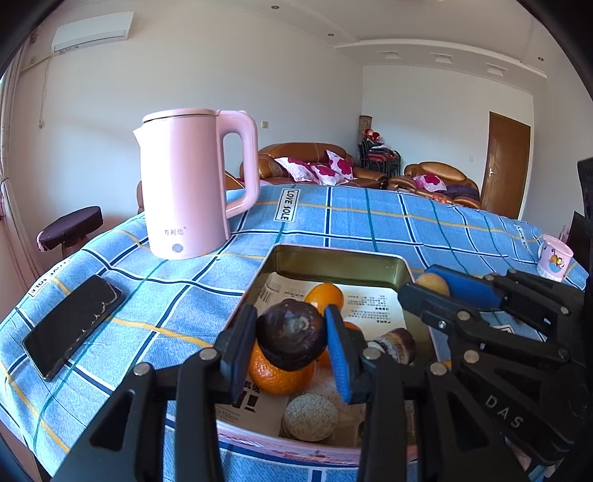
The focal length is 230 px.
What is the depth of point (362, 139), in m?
3.647
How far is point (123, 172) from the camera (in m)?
1.540
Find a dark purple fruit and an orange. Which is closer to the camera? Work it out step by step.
Dark purple fruit: pixel (291, 336), depth: about 10.5 cm
Orange: pixel (276, 378), depth: about 12.8 cm
Depths: 10.5 < 12.8
Closer to the camera: dark purple fruit
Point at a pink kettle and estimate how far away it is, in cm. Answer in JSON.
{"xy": [196, 185], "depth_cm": 28.5}
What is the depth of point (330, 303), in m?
0.197
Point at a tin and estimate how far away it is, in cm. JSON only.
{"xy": [335, 260], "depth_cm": 25.1}
